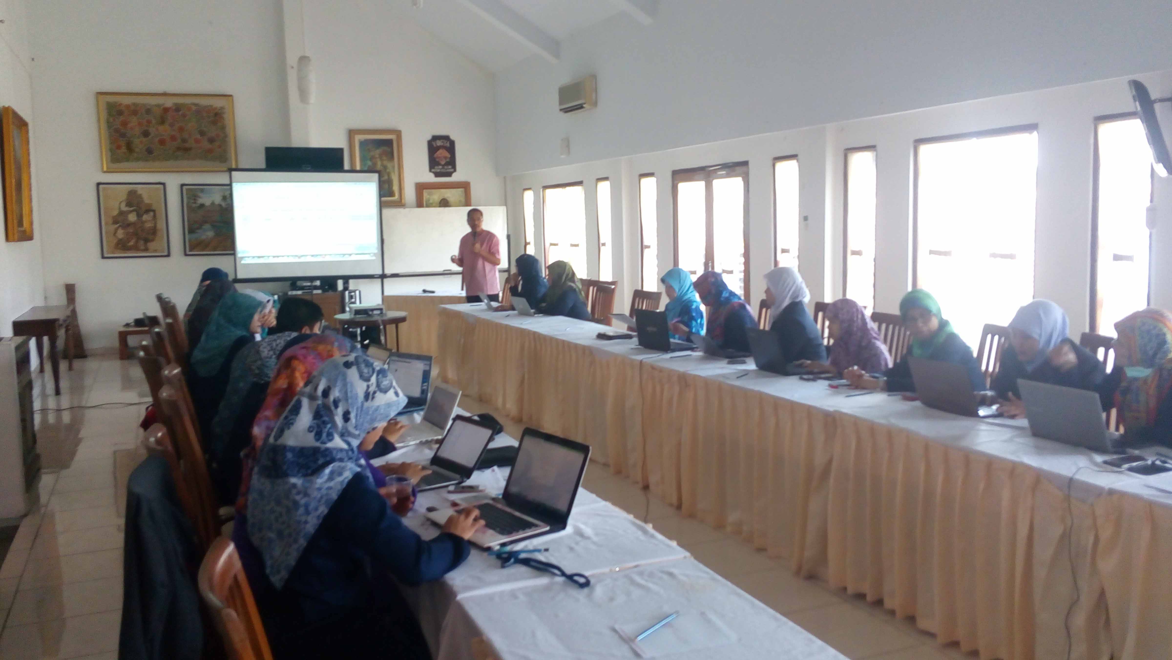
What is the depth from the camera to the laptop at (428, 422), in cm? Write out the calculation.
Edges: (445, 383), (401, 447)
Actual span across the line of sight ≈ 27.0 cm
Span in the image = √((445 − 401)² + (447 − 383)²) = 78 px
Focal length ≈ 860 px
Distance from the camera = focal length × actual span ÷ span in the image = 860 × 27.0 ÷ 78 = 297.7 cm
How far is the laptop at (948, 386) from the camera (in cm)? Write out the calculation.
Edges: (907, 358), (981, 416)
Actual span across the line of sight ≈ 31.4 cm
Span in the image = √((981 − 907)² + (416 − 358)²) = 94 px
Distance from the camera = focal length × actual span ÷ span in the image = 860 × 31.4 ÷ 94 = 287.3 cm
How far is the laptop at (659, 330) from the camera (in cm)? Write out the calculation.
Edges: (637, 338), (693, 344)
Actual span across the line of sight ≈ 29.3 cm
Span in the image = √((693 − 637)² + (344 − 338)²) = 56 px
Distance from the camera = focal length × actual span ÷ span in the image = 860 × 29.3 ÷ 56 = 450.0 cm
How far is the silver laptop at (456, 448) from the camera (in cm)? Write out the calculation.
Edges: (473, 416), (432, 489)
Actual span across the line of sight ≈ 23.8 cm
Span in the image = √((473 − 432)² + (489 − 416)²) = 84 px
Distance from the camera = focal length × actual span ÷ span in the image = 860 × 23.8 ÷ 84 = 243.7 cm
